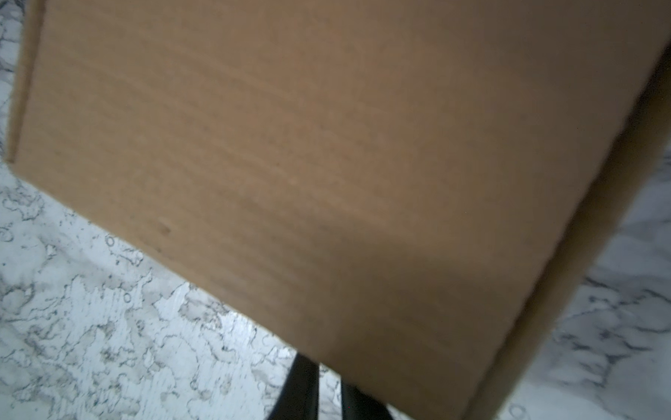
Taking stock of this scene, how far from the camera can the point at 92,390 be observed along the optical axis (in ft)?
0.50

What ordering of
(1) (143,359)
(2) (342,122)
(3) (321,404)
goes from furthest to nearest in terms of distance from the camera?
1. (1) (143,359)
2. (3) (321,404)
3. (2) (342,122)

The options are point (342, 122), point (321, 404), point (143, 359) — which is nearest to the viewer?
point (342, 122)

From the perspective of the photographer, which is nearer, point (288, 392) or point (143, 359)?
point (288, 392)

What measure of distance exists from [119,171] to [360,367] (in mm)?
83

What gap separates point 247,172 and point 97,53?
55 millimetres

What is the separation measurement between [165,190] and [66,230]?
0.14m

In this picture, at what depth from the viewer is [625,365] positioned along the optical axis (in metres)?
0.10

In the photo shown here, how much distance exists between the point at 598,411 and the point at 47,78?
21.5 centimetres

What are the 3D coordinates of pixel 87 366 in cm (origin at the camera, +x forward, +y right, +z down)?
(15.2, -14.9, 8.7)

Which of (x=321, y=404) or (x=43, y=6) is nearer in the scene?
(x=43, y=6)

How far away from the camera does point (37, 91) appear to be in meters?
0.07

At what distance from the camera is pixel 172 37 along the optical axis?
0.203 feet

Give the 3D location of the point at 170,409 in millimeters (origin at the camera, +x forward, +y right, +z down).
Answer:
(142, -91, 103)

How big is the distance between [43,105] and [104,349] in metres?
0.14

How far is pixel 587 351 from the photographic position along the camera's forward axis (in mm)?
98

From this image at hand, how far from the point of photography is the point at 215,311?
0.429ft

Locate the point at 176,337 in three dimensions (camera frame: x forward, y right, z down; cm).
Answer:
(13.7, -8.6, 6.4)

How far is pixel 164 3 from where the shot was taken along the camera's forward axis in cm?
6.1

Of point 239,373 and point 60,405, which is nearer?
point 239,373

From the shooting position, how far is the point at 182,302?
13.4cm

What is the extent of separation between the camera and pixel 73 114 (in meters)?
0.07

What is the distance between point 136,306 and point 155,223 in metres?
0.10
